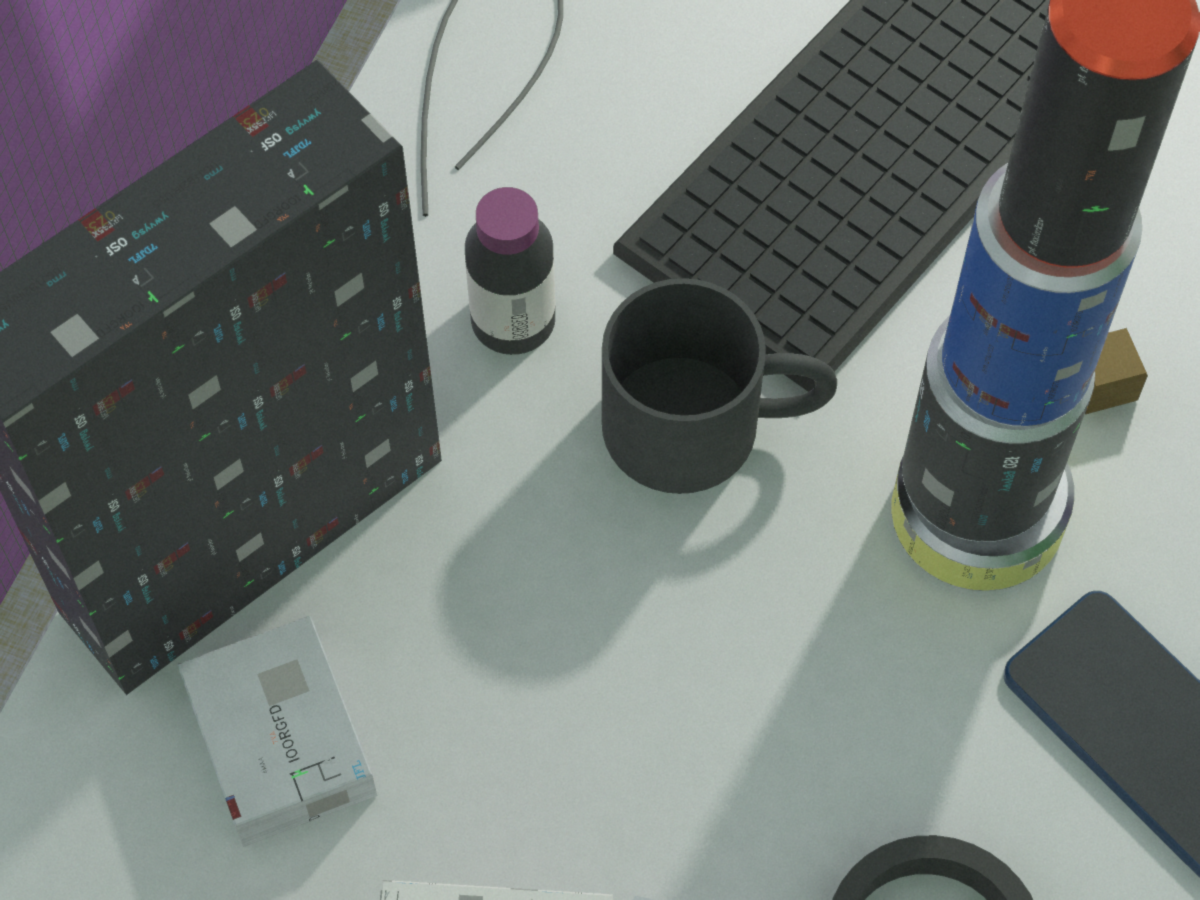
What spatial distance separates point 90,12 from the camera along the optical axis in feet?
5.944

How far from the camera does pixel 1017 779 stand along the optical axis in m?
1.173

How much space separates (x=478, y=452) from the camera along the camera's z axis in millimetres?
1251

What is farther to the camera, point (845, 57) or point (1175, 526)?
point (845, 57)

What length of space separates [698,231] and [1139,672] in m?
0.315

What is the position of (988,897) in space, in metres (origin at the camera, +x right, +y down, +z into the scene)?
(0.176, 0.203, 1.143)

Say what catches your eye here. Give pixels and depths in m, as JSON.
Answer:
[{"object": "box", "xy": [216, 374], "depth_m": 1.031}, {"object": "keyboard", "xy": [848, 169], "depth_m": 1.308}]

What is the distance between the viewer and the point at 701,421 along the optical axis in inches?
46.25

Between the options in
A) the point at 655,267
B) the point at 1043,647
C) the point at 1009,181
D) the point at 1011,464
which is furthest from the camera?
the point at 655,267

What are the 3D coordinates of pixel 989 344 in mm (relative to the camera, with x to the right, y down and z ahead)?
(161, -44, 1042)

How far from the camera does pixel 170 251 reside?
3.213 feet

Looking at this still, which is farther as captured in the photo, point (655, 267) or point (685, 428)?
point (655, 267)

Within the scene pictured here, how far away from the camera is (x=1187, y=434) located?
1.256 metres

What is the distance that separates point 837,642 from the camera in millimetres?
1205

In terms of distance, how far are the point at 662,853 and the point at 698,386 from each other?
0.243m

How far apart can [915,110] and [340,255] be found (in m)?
0.412

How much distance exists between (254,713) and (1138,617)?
0.423m

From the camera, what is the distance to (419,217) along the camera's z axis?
131.4 centimetres
